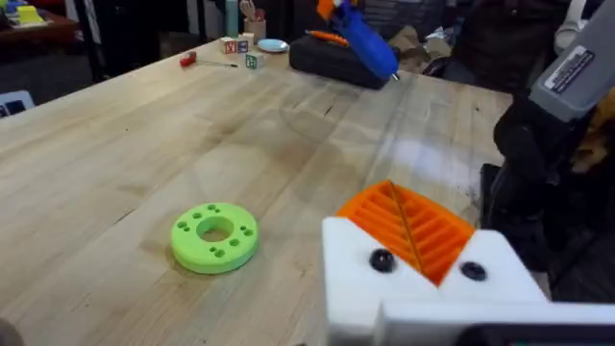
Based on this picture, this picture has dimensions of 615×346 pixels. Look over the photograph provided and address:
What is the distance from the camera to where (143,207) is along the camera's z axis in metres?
0.411

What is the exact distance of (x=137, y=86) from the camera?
2.225 ft

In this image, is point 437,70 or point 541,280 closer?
point 541,280

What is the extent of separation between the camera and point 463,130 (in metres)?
0.659

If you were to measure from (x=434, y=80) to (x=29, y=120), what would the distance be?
32.86 inches

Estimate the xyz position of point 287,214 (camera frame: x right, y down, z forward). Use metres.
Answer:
(-0.021, 0.046, 0.424)

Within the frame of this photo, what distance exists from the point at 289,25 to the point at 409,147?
131.7 centimetres

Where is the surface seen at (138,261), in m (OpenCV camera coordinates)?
(-0.165, 0.085, 0.347)

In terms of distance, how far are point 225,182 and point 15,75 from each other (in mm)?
3241

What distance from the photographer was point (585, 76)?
0.323 m

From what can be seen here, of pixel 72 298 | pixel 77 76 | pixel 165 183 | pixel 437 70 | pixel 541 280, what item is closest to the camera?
pixel 72 298

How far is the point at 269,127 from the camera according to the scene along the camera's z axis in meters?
0.597

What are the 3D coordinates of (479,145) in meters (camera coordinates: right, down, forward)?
(0.306, -0.054, 0.615)

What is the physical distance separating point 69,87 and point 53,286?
2916mm

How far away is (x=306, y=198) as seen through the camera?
1.485 feet

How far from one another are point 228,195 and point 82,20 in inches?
105.92

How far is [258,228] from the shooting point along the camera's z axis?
0.401 meters

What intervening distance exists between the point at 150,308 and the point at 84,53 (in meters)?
3.756

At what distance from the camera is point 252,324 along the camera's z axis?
30.6 cm

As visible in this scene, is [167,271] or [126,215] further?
[126,215]

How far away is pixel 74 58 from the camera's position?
3.160 metres

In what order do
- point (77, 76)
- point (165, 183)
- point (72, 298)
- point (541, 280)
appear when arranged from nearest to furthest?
1. point (72, 298)
2. point (541, 280)
3. point (165, 183)
4. point (77, 76)

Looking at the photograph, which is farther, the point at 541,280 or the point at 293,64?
the point at 293,64
